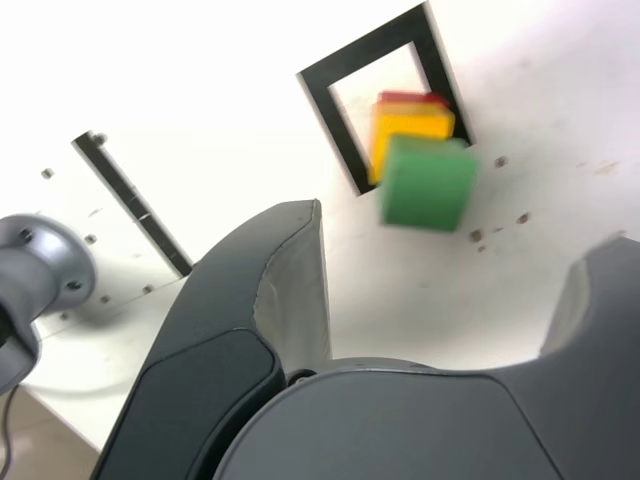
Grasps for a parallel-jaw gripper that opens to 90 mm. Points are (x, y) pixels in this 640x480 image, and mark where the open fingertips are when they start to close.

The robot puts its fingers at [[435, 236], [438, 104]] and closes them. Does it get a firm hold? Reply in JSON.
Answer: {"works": true}

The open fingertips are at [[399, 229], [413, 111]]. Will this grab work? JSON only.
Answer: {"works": true}

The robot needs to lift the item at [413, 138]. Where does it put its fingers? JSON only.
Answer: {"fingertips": [[355, 164], [484, 155]]}

